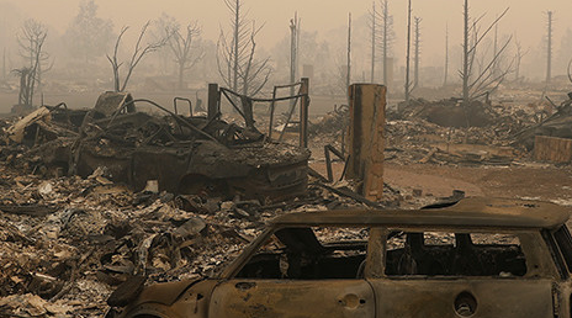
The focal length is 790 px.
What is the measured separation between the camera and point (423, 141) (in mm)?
24963

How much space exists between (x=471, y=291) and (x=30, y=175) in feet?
39.9

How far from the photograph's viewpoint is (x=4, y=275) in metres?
7.87

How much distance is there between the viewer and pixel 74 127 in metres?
18.3

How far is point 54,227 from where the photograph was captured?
9872 mm

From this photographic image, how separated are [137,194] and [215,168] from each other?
1552 mm

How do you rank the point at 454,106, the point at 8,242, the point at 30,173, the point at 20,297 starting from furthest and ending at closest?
the point at 454,106
the point at 30,173
the point at 8,242
the point at 20,297

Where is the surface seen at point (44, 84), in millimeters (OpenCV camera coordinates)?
(-21463, -6658, 71947)

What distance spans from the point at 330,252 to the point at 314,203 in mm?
6547

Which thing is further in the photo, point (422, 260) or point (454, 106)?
point (454, 106)

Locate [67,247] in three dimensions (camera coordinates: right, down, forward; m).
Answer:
(-2.42, 0.98, 8.91)

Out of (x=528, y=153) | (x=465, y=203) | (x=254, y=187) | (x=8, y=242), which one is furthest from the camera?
(x=528, y=153)

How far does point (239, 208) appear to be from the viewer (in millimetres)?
11818

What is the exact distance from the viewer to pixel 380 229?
5011mm

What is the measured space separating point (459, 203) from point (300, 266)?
124 cm

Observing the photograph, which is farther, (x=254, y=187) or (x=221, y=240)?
(x=254, y=187)

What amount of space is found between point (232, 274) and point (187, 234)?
4.15 m

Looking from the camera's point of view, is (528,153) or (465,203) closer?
(465,203)

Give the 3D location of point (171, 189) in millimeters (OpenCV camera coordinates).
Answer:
(-1882, 501, 13249)

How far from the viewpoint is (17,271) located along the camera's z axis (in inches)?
316

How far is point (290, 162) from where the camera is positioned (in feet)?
41.9

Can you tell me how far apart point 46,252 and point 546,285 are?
5825 mm

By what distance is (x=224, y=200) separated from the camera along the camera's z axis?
42.0ft
